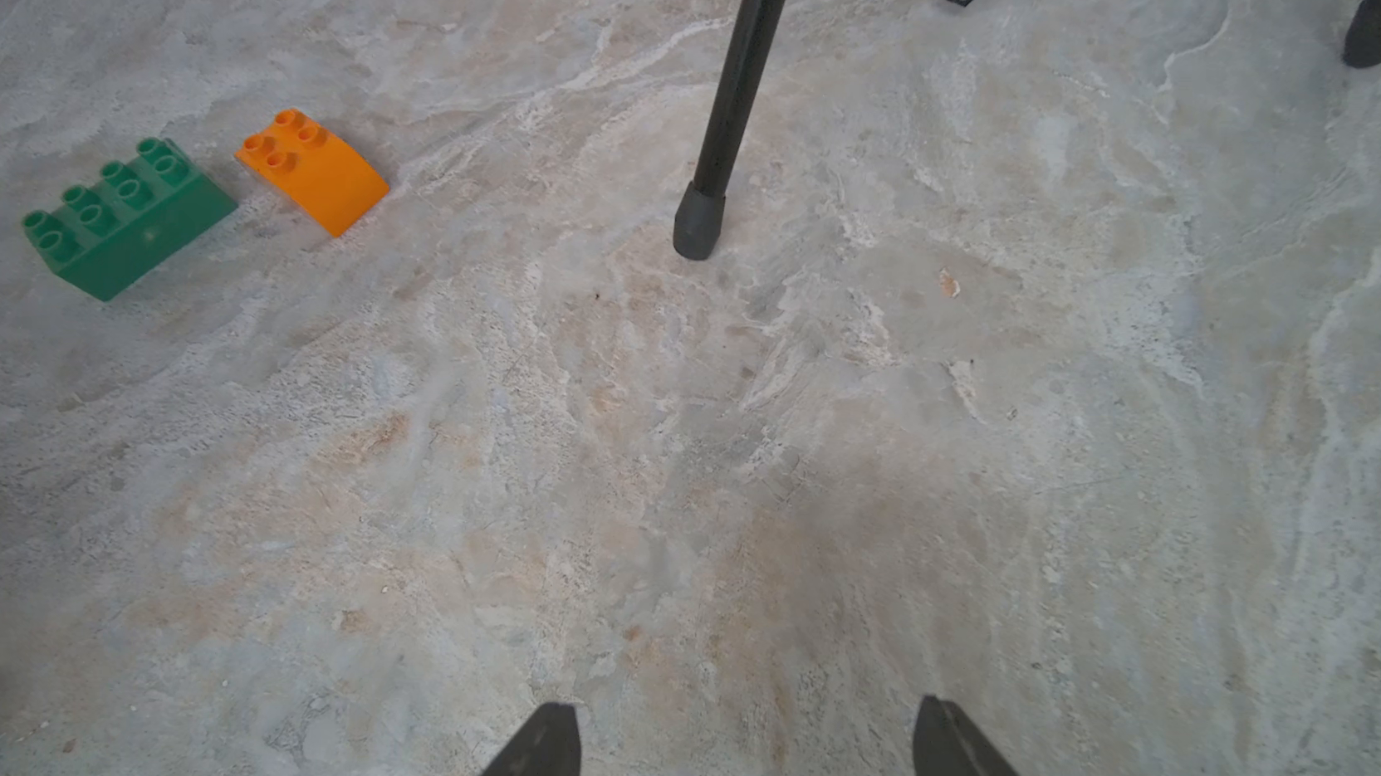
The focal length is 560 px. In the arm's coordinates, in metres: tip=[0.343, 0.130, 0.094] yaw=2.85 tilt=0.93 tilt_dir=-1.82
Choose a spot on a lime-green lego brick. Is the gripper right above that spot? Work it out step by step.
Lime-green lego brick: pixel (122, 222)
Going straight down, the gripper lands at: (760, 717)
Offset right in the image ~ -0.263 m
Offset up in the image ~ 0.169 m
Image right, in the arm's axes = (cos(yaw), sin(yaw)) = (cos(2.85), sin(2.85)) = (-0.958, 0.287)
Image up, in the arm's axes = (-sin(yaw), cos(yaw)) = (-0.287, -0.958)
Move = offset right * image right + offset up * image up = -0.263 * (-0.958, 0.287) + 0.169 * (-0.287, -0.958) = (0.203, -0.237) m
Goal = tip + move = (0.343, 0.130) + (0.203, -0.237) = (0.546, -0.107) m
Distance to move = sqrt(0.203**2 + (-0.237)**2) = 0.312 m
Lined up (within 0.02 m)? 0.312 >= 0.02, so no
